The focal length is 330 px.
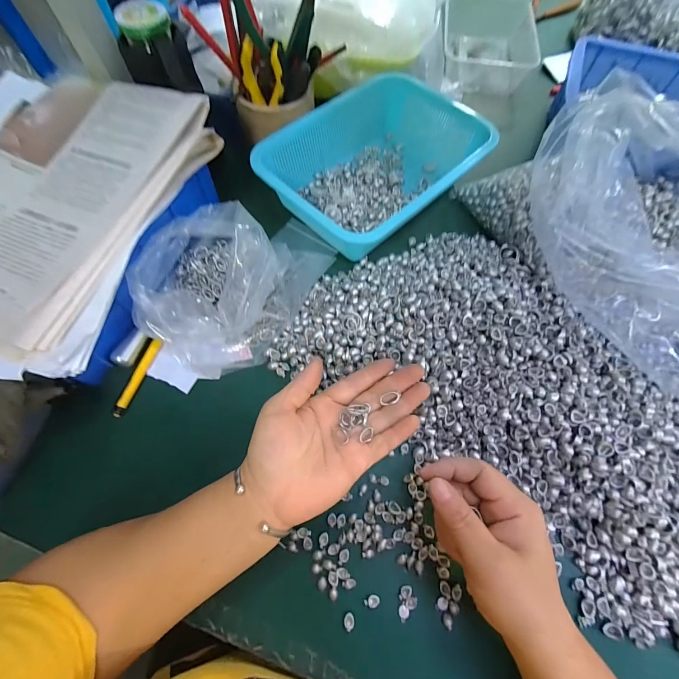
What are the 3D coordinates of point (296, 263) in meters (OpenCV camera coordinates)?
(-0.052, -0.092, 0.399)

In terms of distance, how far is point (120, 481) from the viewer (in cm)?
31.1

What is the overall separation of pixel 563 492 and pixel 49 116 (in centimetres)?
61.8

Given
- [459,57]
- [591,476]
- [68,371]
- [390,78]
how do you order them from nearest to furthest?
[68,371] → [591,476] → [390,78] → [459,57]

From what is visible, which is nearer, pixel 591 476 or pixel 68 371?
pixel 68 371

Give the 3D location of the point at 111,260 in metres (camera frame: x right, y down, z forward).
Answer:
(-0.191, -0.067, 0.278)

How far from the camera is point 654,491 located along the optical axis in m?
0.281

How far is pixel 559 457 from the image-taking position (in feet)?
0.954

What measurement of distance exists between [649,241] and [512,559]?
0.354 metres

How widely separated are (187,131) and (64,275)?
0.174 m

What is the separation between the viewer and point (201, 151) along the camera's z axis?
33.9 centimetres

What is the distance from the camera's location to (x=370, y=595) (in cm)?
26.8

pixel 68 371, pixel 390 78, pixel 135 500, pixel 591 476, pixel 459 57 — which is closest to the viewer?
pixel 68 371

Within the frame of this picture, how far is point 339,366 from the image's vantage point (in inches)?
13.27

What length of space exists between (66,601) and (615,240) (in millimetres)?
542

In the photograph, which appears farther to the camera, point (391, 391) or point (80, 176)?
point (80, 176)

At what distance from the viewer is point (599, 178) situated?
319 mm

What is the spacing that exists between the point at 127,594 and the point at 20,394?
0.186 meters

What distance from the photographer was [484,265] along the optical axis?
1.177 ft

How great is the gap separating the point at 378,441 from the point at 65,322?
26.0 centimetres

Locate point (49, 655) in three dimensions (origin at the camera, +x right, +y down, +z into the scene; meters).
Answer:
(-0.149, 0.162, 0.170)

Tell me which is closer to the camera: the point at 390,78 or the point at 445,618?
the point at 445,618

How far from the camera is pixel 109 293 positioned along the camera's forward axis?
0.273 meters
